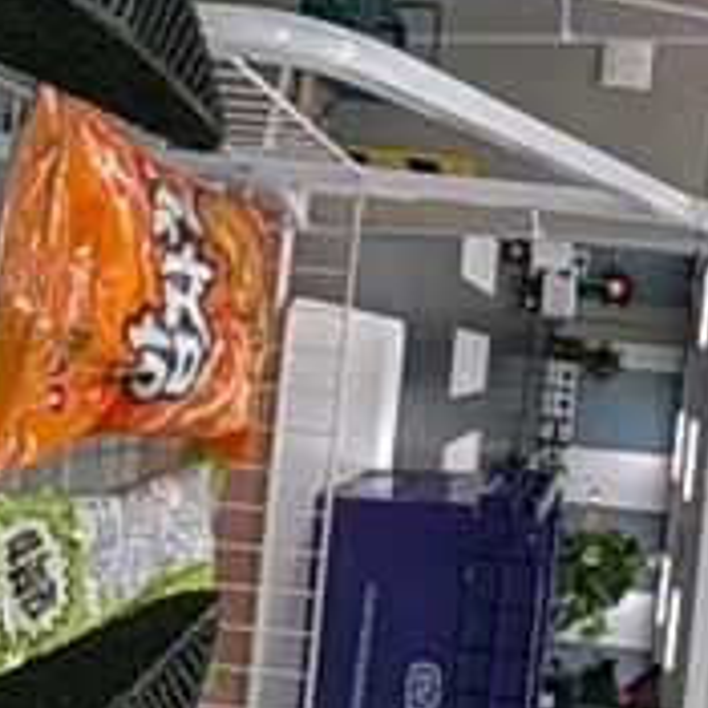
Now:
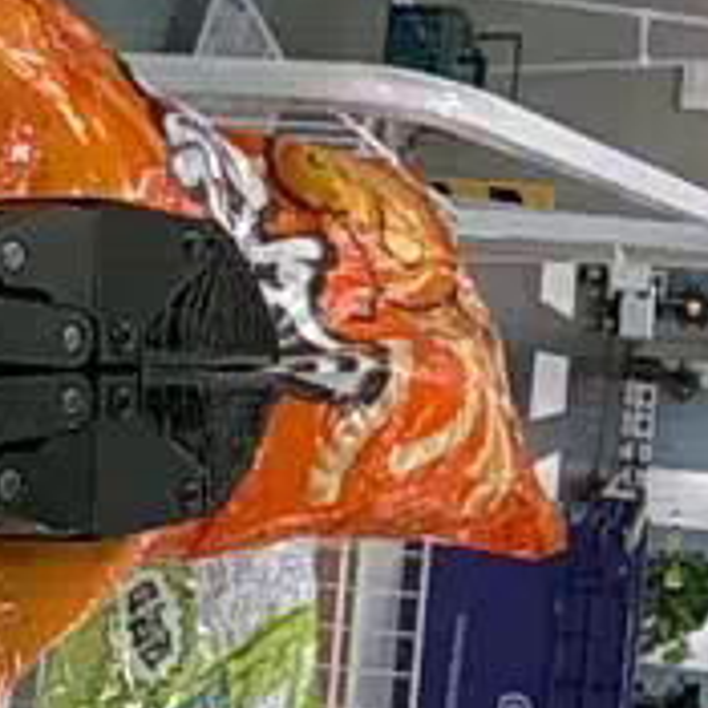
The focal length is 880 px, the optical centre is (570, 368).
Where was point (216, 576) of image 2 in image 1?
[104, 528]
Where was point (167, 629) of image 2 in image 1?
[51, 579]
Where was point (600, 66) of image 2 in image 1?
[522, 39]
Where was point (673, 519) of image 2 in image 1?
[592, 498]
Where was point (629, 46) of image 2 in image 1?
[551, 20]
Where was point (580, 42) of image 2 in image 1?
[502, 14]
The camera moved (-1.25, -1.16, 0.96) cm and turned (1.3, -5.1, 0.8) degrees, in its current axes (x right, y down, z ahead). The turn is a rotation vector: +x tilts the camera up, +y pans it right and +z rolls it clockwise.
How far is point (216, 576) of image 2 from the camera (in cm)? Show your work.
Match in image 1: (104, 528)
Lens distortion: small
Without the rotation = (104, 528) rotated by (-1.3, 5.1, -0.8) degrees = (201, 547)
Shift in y = 547 - 576 = -29 px
Pixels from centre = 547 - 368 = 179 px
Depth = (focal length · move down - pixels from centre · move ahead) / shift = (880 · (-1.16) - 179 · 0.96) / (-29) = (-1020.8 - 171.84) / (-29) = -1192.64 / (-29) = 41.1 cm
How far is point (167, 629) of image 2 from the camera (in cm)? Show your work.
Match in image 1: (51, 579)
Lens distortion: small
Without the rotation = (51, 579) rotated by (-1.3, 5.1, -0.8) degrees = (152, 596)
Shift in y = 596 - 629 = -33 px
Pixels from centre = 596 - 368 = 228 px
Depth = (focal length · move down - pixels from centre · move ahead) / shift = (880 · (-1.16) - 228 · 0.96) / (-33) = (-1020.8 - 218.88) / (-33) = -1239.68 / (-33) = 37.6 cm
